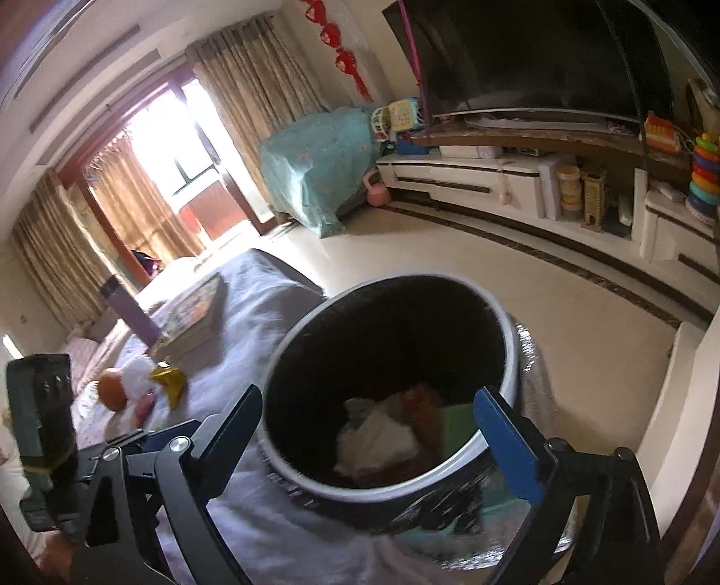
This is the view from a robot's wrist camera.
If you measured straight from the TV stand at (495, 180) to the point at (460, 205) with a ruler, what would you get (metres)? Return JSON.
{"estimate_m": 0.331}
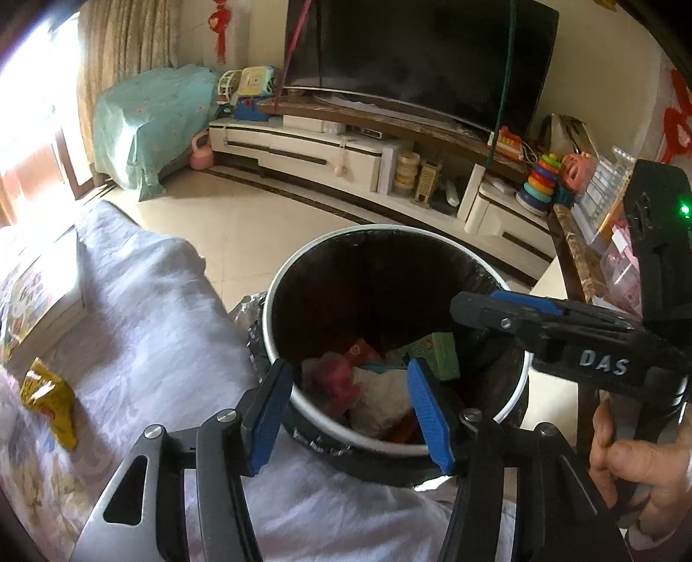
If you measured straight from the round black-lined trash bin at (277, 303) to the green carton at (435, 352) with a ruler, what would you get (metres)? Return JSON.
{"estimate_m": 0.143}
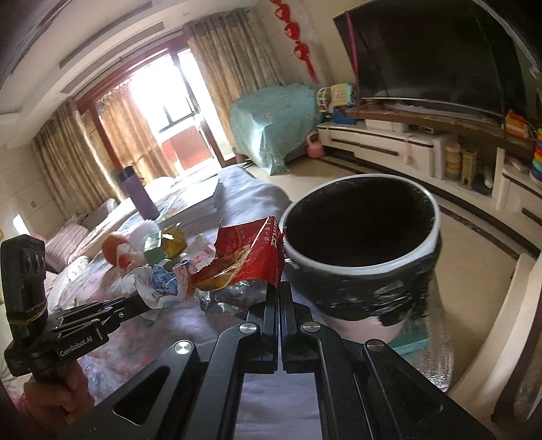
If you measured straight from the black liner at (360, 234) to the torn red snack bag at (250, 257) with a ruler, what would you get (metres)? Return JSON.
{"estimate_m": 0.260}
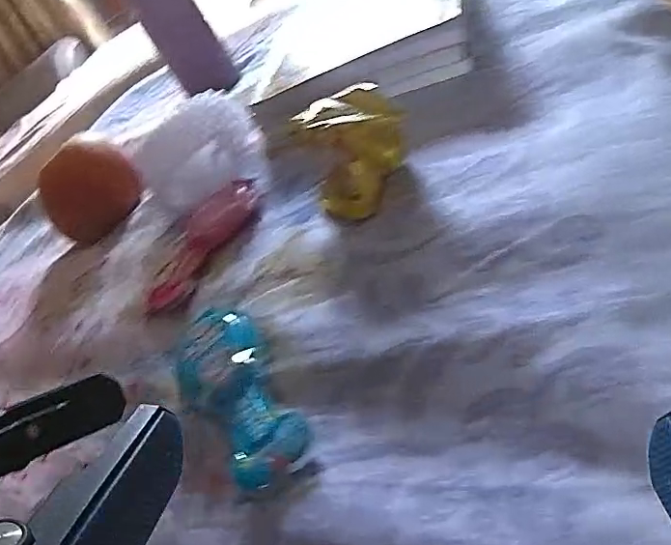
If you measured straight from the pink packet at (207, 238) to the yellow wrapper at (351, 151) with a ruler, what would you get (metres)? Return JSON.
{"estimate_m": 0.100}
